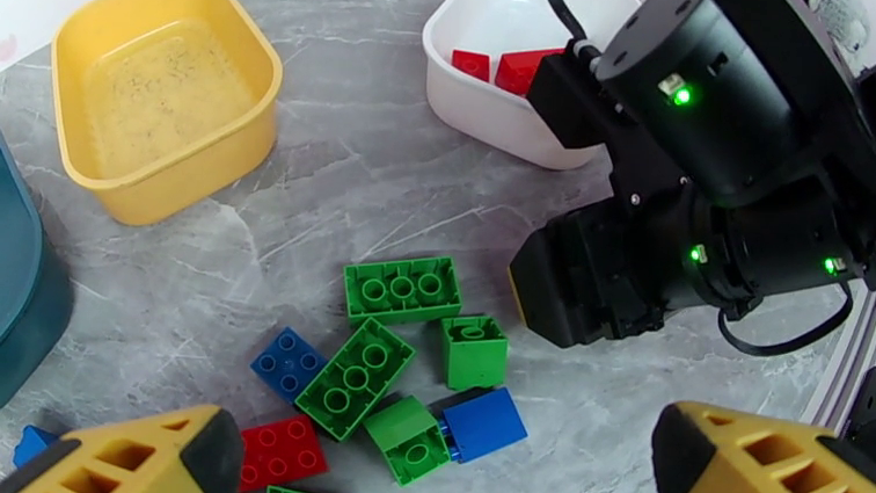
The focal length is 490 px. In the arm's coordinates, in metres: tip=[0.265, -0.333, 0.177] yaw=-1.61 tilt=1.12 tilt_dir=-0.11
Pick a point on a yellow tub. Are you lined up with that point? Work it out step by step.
Yellow tub: pixel (166, 74)
Spot straight below the gripper: (401, 475)
Error right in the image ≈ -0.224 m
Error up in the image ≈ 0.282 m
Image right, in the arm's axes = (cos(yaw), sin(yaw)) = (cos(-1.61), sin(-1.61)) = (-0.039, -0.999)
Image up, in the arm's axes = (-sin(yaw), cos(yaw)) = (0.999, -0.039)
Move = error right × image right + error up × image up = -0.224 × (-0.039, -0.999) + 0.282 × (0.999, -0.039) = (0.290, 0.213) m
Target = tip + move = (0.265, -0.333) + (0.290, 0.213) = (0.555, -0.120) m
Length of the move = √(0.290² + 0.213²) = 0.360 m
Lined up (within 0.02 m)? 0.360 ≥ 0.02, so no
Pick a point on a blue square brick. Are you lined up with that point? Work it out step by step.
Blue square brick: pixel (287, 364)
Spot straight below the gripper: (401, 475)
Error right in the image ≈ -0.063 m
Error up in the image ≈ 0.054 m
Image right, in the arm's axes = (cos(yaw), sin(yaw)) = (cos(-1.61), sin(-1.61)) = (-0.039, -0.999)
Image up, in the arm's axes = (-sin(yaw), cos(yaw)) = (0.999, -0.039)
Move = error right × image right + error up × image up = -0.063 × (-0.039, -0.999) + 0.054 × (0.999, -0.039) = (0.056, 0.061) m
Target = tip + move = (0.265, -0.333) + (0.056, 0.061) = (0.321, -0.272) m
Length of the move = √(0.056² + 0.061²) = 0.083 m
Lined up (within 0.02 m)? 0.083 ≥ 0.02, so no
